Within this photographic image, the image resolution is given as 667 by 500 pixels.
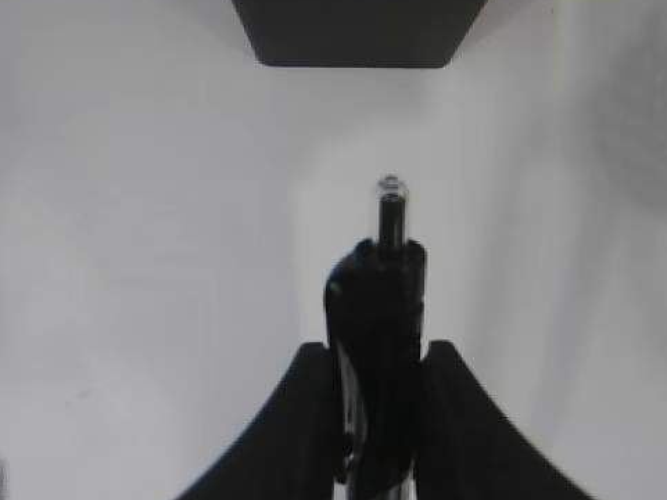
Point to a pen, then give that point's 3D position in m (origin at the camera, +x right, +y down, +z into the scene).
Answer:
(379, 371), at (0.007, 0.019, 0.106)

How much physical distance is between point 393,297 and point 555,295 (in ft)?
0.563

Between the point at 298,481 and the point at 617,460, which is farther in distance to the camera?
the point at 617,460

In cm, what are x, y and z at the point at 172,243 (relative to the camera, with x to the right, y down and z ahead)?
(-5.9, -0.3, 25.7)

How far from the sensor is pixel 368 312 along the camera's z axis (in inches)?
4.05

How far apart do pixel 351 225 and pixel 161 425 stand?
10.1 centimetres

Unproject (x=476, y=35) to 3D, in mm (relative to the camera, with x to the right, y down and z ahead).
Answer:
(54, -82, 254)

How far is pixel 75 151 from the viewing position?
0.257 meters

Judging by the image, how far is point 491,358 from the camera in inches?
10.07

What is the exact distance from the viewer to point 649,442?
0.256 meters

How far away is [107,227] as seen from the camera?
0.257 metres

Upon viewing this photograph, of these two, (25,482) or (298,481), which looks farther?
(25,482)

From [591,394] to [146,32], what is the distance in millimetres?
215

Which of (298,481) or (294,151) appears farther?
(294,151)

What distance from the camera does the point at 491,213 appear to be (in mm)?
255

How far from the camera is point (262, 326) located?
257mm

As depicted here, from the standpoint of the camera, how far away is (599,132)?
0.253 metres

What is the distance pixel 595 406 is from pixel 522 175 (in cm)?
9.2
